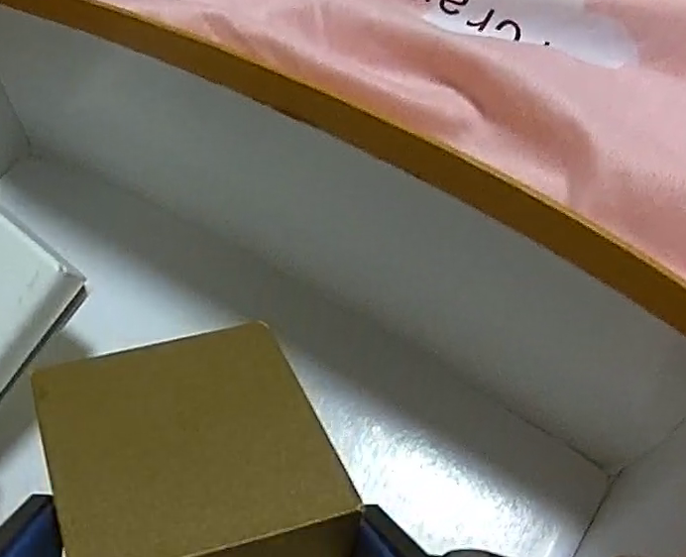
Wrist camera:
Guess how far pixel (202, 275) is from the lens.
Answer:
0.297 meters.
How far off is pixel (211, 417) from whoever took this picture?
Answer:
0.142 meters.
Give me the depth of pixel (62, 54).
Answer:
0.246 meters.
